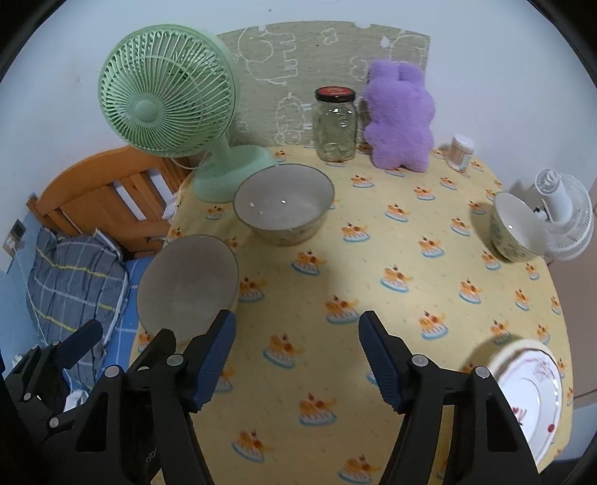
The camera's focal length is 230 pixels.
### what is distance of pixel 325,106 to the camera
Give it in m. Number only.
0.323

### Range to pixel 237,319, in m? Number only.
0.260

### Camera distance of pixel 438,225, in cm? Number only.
30.9

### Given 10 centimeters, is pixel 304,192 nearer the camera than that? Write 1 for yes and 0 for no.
0

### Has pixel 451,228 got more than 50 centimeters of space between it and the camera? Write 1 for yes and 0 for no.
0

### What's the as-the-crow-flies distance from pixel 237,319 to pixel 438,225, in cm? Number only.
32.0

